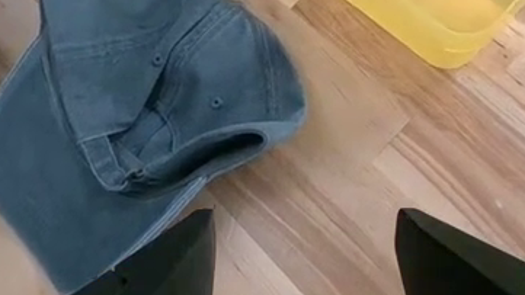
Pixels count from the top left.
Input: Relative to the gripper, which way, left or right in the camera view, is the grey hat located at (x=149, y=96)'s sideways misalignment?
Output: left
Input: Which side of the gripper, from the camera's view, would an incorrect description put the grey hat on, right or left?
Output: right
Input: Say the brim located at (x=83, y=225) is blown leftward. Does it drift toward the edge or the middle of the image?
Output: the edge
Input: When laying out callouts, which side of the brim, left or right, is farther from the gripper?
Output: left
